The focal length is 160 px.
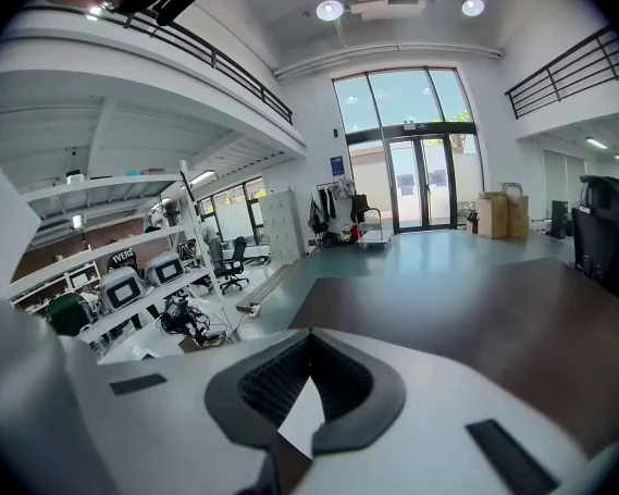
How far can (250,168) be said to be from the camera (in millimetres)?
4487

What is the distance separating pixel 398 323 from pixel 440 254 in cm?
292.6

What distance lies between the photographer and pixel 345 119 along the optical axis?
365.2cm

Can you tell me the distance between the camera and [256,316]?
6.479ft

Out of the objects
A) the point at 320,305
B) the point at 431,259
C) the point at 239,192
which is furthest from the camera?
the point at 239,192

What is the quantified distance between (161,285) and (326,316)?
1377mm

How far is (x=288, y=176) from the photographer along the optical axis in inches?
169.05

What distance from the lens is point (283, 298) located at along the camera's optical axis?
91.05 inches

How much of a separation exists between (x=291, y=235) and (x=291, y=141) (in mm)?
2266

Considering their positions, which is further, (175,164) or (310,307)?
(175,164)

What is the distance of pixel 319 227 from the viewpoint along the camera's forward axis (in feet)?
13.633

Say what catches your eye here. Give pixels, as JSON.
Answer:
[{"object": "notebook", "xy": [300, 423]}]

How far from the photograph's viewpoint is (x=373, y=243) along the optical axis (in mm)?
3698

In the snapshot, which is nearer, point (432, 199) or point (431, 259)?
point (431, 259)

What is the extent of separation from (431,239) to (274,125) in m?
3.996

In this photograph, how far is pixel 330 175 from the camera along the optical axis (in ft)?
13.044

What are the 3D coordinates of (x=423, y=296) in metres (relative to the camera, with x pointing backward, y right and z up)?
(-0.484, 0.390, -0.167)

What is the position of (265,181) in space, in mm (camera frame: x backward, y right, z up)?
(-4519, -1266, 1936)
